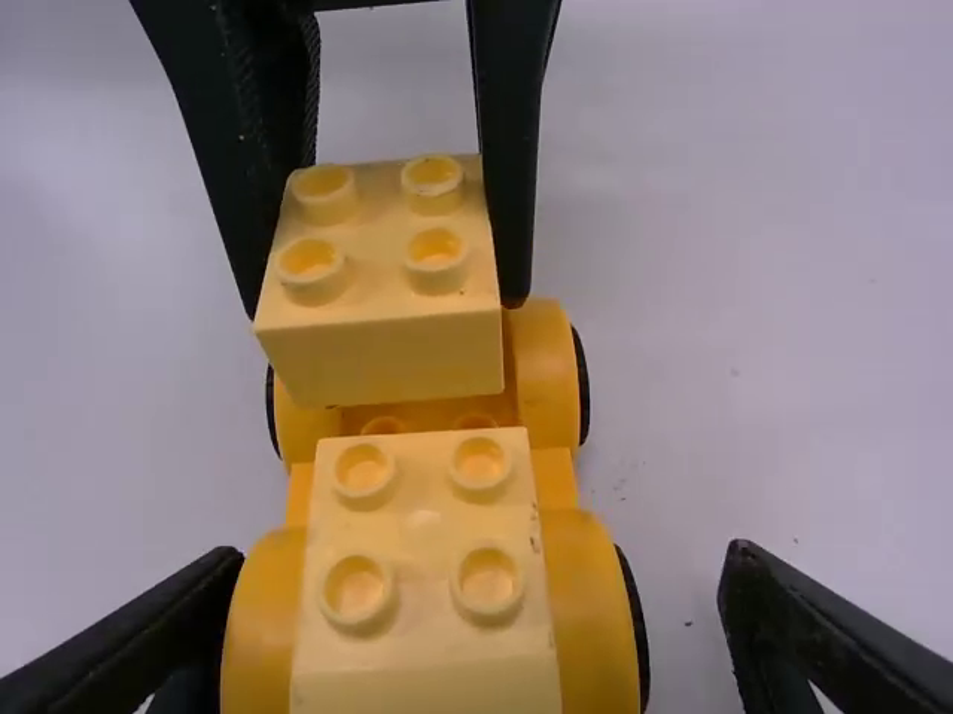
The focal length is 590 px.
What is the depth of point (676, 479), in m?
0.13
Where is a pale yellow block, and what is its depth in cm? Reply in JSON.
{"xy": [425, 595], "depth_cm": 7.4}
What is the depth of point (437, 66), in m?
0.24
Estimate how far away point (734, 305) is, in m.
0.16
